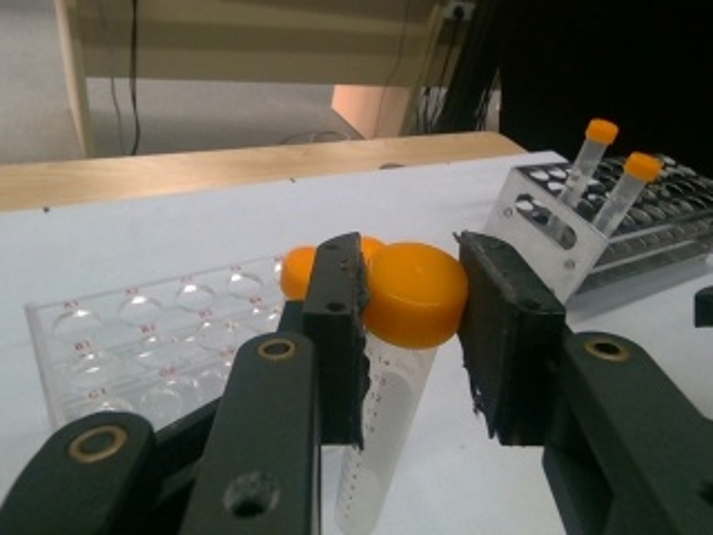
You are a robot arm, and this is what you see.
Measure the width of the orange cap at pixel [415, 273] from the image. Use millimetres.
19 mm.

